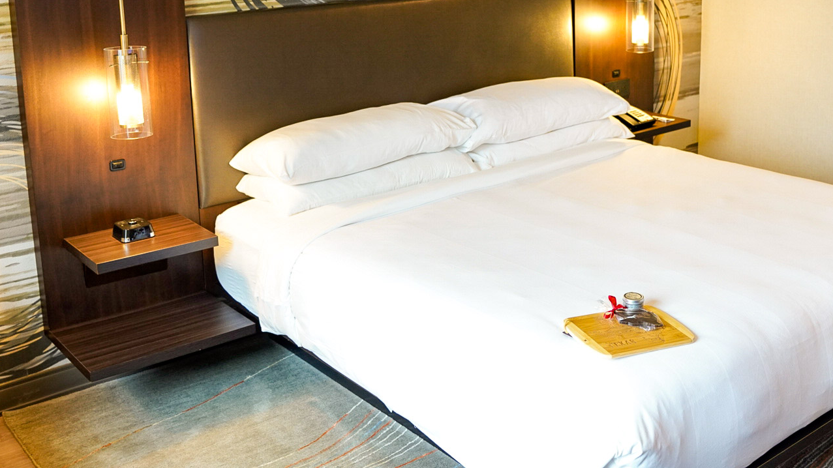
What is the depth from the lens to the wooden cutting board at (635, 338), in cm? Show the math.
Edge pixels: (564, 321), (696, 338)
Real size across the line of sight ≈ 29.1 cm
Size in the image = √((696 - 564)² + (338 - 321)²) = 133 px
Focal length ≈ 960 px
Depth = focal length · real size / size in the image = 960 · 29.1 / 133 = 210.0 cm
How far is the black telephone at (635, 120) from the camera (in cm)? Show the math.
Edge pixels: (629, 106), (652, 127)
Real size across the line of sight ≈ 12.9 cm
Size in the image = √((652 - 629)² + (127 - 106)²) = 31 px
Depth = focal length · real size / size in the image = 960 · 12.9 / 31 = 399.5 cm
